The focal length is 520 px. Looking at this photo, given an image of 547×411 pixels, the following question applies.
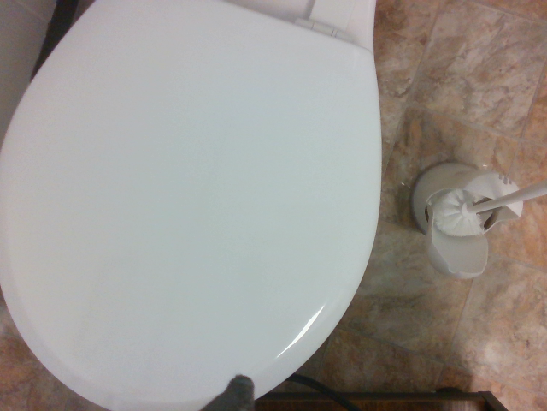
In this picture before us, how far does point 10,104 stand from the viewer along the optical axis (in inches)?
31.75
